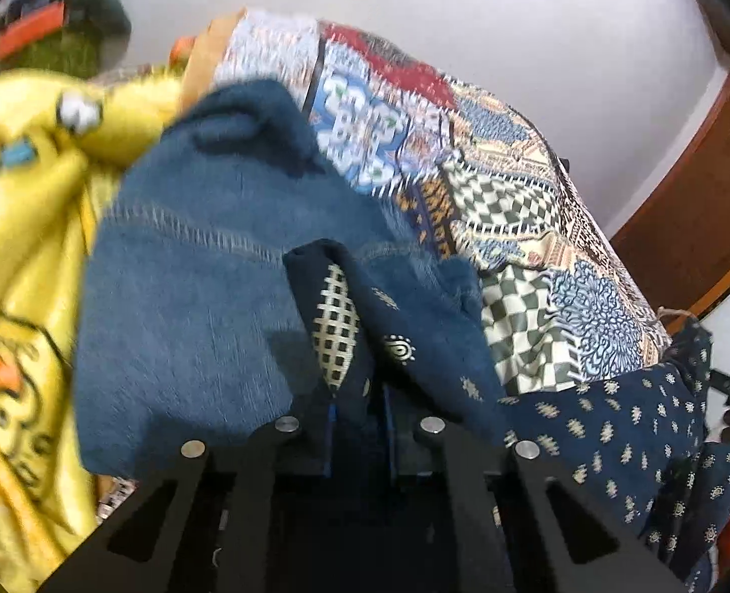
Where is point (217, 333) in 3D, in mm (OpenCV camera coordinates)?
(-70, 18, 135)

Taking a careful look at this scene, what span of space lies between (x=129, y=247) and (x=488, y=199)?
0.309m

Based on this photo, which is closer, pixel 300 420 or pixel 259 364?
pixel 300 420

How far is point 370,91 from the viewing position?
0.292 meters

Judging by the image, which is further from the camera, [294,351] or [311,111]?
[311,111]

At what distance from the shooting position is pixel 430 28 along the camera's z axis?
79.7 cm

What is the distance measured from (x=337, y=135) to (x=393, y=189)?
0.266 ft

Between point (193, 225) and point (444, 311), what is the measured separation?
16.0cm

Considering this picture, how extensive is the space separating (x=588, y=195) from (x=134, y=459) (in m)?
2.148

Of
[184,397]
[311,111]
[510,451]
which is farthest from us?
[311,111]

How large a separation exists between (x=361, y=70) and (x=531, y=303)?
12.47 inches

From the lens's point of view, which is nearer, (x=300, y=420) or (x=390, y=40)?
(x=300, y=420)

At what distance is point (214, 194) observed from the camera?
0.550 feet

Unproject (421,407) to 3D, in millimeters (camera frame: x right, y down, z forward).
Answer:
(18, 36, 94)

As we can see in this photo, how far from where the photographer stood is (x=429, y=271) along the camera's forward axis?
21.5cm

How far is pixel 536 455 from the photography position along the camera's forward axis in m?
0.064

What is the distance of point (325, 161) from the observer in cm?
25.4

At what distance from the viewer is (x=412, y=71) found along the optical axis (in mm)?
396

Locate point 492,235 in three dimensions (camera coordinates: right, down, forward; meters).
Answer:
(0.117, -0.055, 0.261)

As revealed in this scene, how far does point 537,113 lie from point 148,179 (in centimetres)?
153.3

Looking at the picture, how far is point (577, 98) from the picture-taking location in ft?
3.168

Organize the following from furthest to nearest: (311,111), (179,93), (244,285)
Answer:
1. (311,111)
2. (179,93)
3. (244,285)

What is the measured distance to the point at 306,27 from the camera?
0.889 ft
